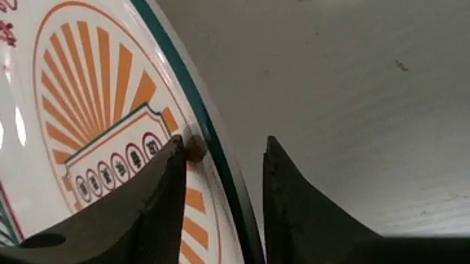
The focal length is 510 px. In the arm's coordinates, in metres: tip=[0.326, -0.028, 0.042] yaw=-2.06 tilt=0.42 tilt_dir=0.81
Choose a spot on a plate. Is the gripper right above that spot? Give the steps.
Plate: at (69, 123)
Spot straight below the gripper: (270, 76)
Gap right in the picture ≈ -0.076 m
Gap up in the picture ≈ -0.035 m
Picture right, in the arm's axes = (cos(yaw), sin(yaw)) = (cos(-2.06), sin(-2.06)) = (-0.470, -0.883)
Picture up, in the arm's axes = (-sin(yaw), cos(yaw)) = (0.883, -0.470)
Move = gap right * picture right + gap up * picture up = -0.076 * (-0.470, -0.883) + (-0.035) * (0.883, -0.470) = (0.005, 0.084) m
Target = tip + move = (0.326, -0.028) + (0.005, 0.084) = (0.331, 0.056) m
Length of the move = sqrt(0.005^2 + 0.084^2) = 0.084 m
Lined up (within 0.02 m)? 0.084 >= 0.02, so no
